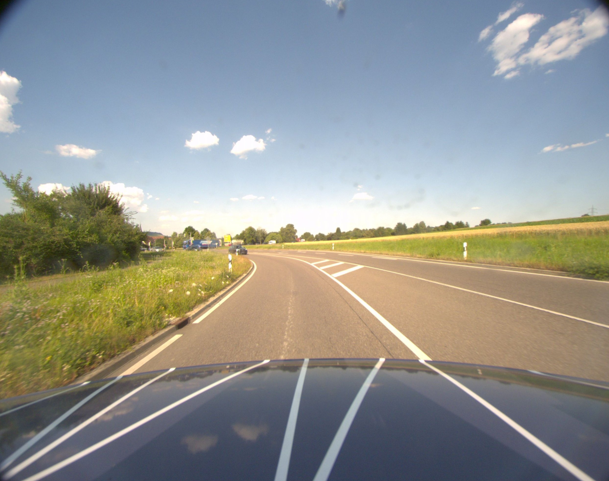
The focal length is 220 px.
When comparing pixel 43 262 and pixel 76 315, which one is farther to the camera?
pixel 43 262

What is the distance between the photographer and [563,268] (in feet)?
25.6

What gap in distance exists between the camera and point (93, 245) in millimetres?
13632

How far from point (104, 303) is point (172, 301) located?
4.96 feet

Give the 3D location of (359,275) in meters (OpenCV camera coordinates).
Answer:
(2.64, 1.66, 10.47)

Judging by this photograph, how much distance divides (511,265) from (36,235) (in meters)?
21.4

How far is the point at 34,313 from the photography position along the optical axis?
13.0ft

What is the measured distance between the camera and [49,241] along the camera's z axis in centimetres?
1083

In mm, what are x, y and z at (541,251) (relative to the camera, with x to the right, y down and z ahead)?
(12479, 558, 11543)

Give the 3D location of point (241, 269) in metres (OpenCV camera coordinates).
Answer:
(-3.50, 1.64, 12.51)

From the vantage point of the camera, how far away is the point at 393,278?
935 cm

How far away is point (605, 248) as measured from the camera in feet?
31.3

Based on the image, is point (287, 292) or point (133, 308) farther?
point (287, 292)

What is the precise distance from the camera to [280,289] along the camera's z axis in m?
8.17

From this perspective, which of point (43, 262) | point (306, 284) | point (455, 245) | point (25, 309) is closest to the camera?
point (25, 309)

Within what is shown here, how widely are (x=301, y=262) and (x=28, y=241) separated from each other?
1472 centimetres

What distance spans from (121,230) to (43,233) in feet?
27.8

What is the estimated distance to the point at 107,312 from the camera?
427 cm

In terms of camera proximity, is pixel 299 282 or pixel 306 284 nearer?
pixel 306 284

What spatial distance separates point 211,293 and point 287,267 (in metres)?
8.72

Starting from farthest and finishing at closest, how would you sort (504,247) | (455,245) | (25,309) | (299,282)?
(455,245) → (504,247) → (299,282) → (25,309)

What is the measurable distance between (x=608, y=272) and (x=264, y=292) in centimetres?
1024

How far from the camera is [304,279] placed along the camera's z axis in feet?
33.2
